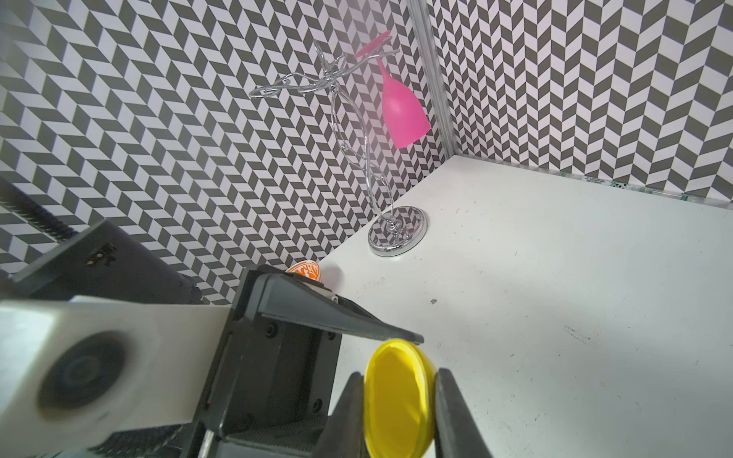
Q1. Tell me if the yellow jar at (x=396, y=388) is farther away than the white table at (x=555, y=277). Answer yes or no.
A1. No

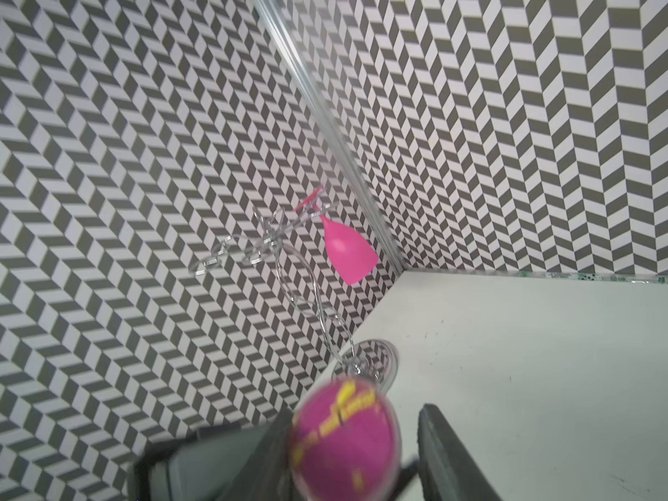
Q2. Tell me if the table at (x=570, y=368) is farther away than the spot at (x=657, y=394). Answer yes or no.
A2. Yes

